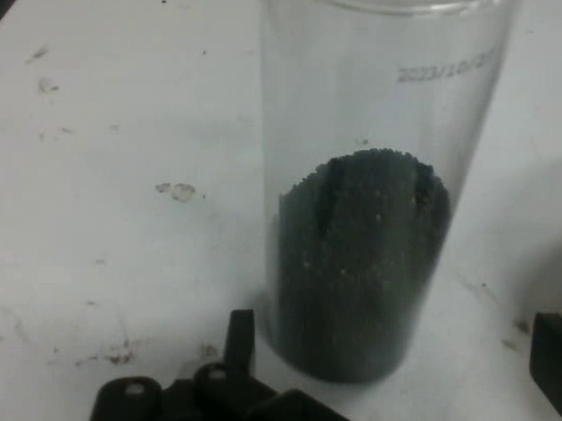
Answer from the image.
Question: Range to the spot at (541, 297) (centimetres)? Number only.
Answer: 27.2

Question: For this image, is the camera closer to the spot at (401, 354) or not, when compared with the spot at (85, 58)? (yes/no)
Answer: yes

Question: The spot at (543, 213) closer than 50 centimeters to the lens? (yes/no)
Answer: yes

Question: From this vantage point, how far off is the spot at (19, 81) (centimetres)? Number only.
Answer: 38.3

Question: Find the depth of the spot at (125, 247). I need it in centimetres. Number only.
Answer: 29.2

